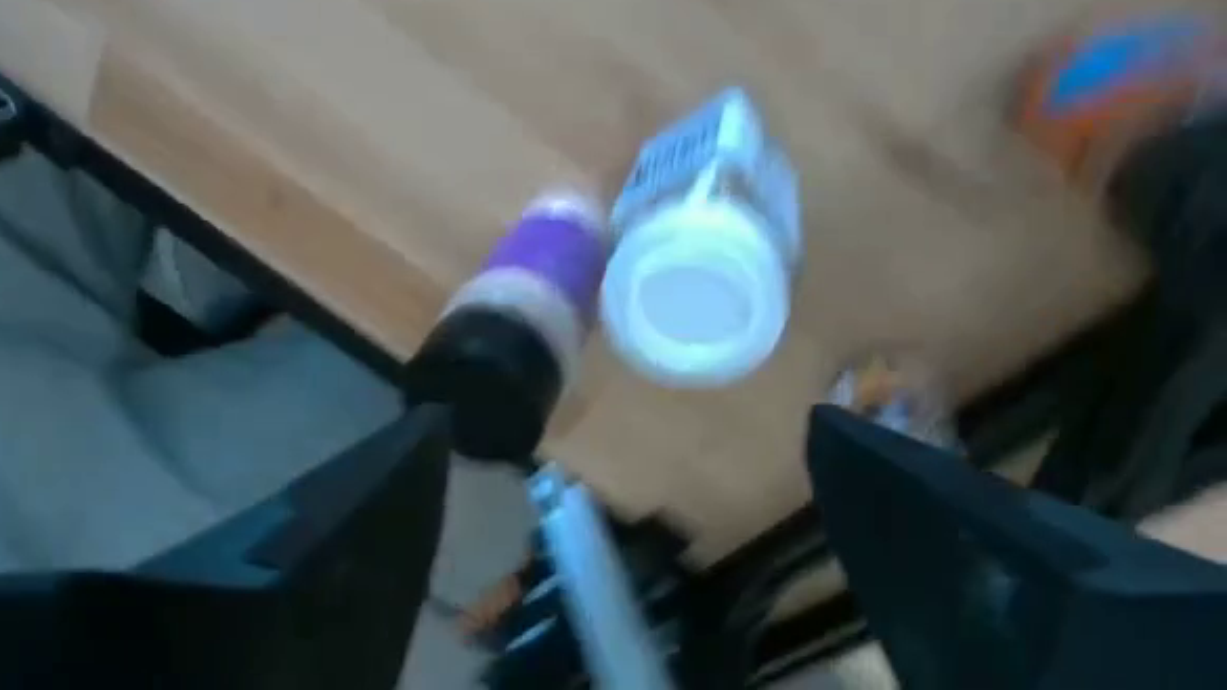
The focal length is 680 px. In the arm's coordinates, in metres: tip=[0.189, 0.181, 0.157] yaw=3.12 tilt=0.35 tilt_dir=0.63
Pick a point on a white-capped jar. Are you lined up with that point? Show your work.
White-capped jar: pixel (697, 282)
Where the gripper would land: (689, 258)
Gap right in the picture: about 0.002 m
Gap up in the picture: about -0.005 m
Picture right, in the arm's axes = (cos(yaw), sin(yaw)) = (cos(3.12), sin(3.12)) = (-1.000, 0.022)
Picture up, in the arm's axes = (-sin(yaw), cos(yaw)) = (-0.022, -1.000)
Move = gap right * picture right + gap up * picture up = 0.002 * (-1.000, 0.022) + (-0.005) * (-0.022, -1.000) = (-0.002, 0.005) m
Goal = tip + move = (0.189, 0.181) + (-0.002, 0.005) = (0.187, 0.186) m
Length of the move = sqrt((-0.002)^2 + 0.005^2) = 0.005 m
Lined up (within 0.02 m)? 0.005 < 0.02, so yes
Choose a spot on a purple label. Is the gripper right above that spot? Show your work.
Purple label: pixel (552, 248)
Where the gripper would land: (689, 258)
Gap right in the picture: about -0.051 m
Gap up in the picture: about -0.031 m
Picture right, in the arm's axes = (cos(yaw), sin(yaw)) = (cos(3.12), sin(3.12)) = (-1.000, 0.022)
Picture up, in the arm's axes = (-sin(yaw), cos(yaw)) = (-0.022, -1.000)
Move = gap right * picture right + gap up * picture up = -0.051 * (-1.000, 0.022) + (-0.031) * (-0.022, -1.000) = (0.052, 0.030) m
Goal = tip + move = (0.189, 0.181) + (0.052, 0.030) = (0.241, 0.211) m
Length of the move = sqrt(0.052^2 + 0.030^2) = 0.060 m
Lined up (within 0.02 m)? 0.060 >= 0.02, so no
